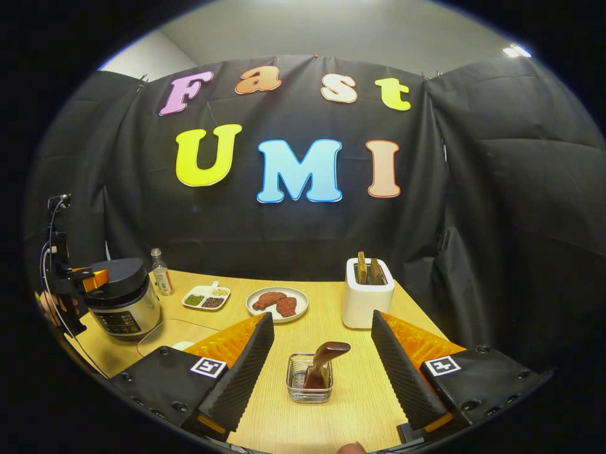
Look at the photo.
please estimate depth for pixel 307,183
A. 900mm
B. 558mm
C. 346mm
A.

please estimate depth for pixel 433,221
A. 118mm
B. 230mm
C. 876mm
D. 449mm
C.

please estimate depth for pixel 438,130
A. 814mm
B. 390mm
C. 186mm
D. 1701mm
A.

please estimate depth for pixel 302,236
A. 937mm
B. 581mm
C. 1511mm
A.

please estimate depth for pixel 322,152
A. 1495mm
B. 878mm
B.

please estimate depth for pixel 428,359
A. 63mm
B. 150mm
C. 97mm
A.

